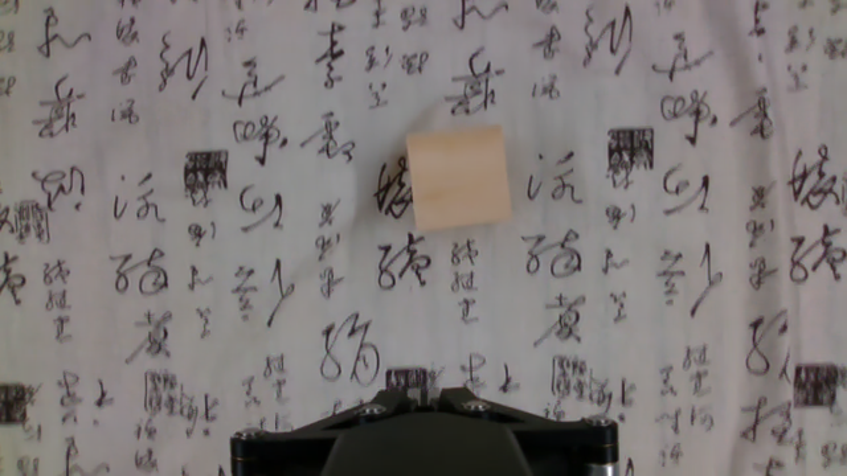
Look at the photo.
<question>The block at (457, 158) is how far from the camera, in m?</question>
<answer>Depth: 0.372 metres.</answer>
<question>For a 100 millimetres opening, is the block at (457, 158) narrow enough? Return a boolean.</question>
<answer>true</answer>
